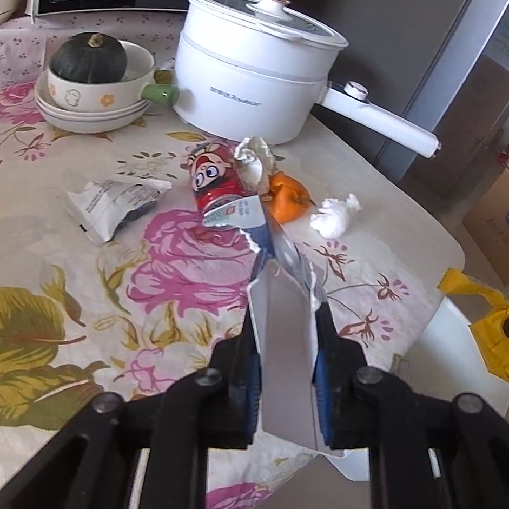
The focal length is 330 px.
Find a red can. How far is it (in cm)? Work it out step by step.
Location: (215, 180)
Edge pixels: (191, 183), (235, 167)
Size in pixels = √((235 - 191)² + (183 - 167)²) = 47 px
Physical size ≈ 4.6 cm
Depth = focal length · physical size / size in pixels = 330 · 4.6 / 47 = 32.3 cm
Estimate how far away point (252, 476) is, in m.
0.185
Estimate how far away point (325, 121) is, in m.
0.755
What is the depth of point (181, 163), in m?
0.380
